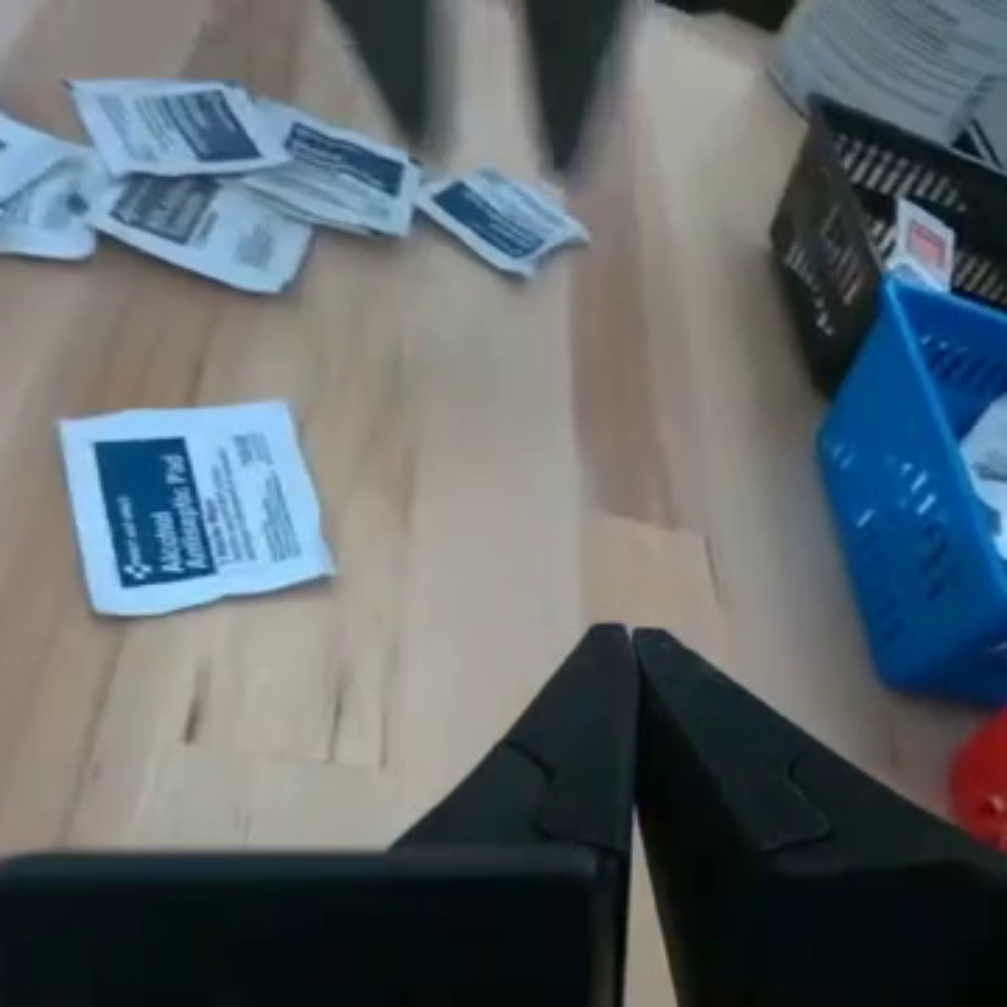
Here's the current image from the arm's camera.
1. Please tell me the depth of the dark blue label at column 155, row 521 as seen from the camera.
About 19.1 centimeters.
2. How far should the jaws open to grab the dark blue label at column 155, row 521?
About 1.8 centimeters.
